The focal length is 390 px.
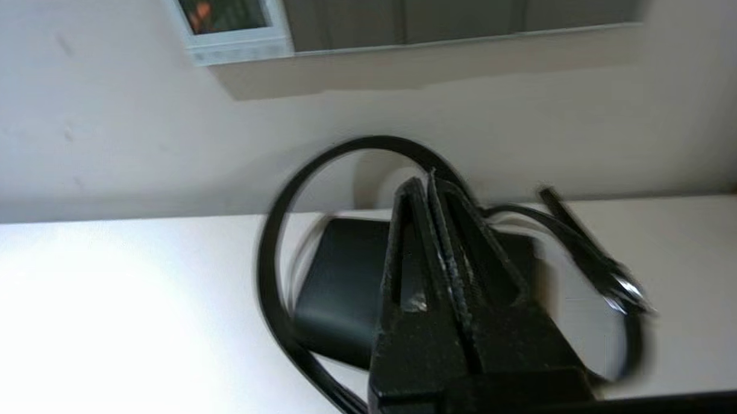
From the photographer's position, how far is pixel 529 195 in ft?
1.405

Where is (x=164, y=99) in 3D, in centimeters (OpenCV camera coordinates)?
(-19.3, -10.2, 37.0)

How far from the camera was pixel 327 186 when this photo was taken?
441 millimetres

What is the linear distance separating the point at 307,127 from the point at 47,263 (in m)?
0.342

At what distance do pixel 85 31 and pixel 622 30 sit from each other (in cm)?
43.3

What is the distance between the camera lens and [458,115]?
1.184 ft

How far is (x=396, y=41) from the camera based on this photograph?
0.976 ft

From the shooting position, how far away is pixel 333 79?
1.123ft

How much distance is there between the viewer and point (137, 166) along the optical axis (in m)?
0.439

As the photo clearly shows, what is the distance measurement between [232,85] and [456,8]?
20.4 cm

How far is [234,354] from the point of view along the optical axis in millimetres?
340

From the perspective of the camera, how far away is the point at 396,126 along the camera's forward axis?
1.225ft

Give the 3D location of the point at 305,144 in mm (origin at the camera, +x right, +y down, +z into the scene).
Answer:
(-64, -63, 399)

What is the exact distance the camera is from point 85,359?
1.167 feet

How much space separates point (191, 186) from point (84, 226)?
15.2cm

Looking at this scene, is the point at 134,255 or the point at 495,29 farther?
the point at 134,255

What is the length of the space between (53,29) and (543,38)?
1.318 feet

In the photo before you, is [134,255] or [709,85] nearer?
[709,85]

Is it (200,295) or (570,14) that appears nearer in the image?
(570,14)

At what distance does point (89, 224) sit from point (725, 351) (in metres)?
0.655

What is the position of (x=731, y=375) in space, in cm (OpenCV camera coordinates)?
(27.2, 12.7, 28.4)
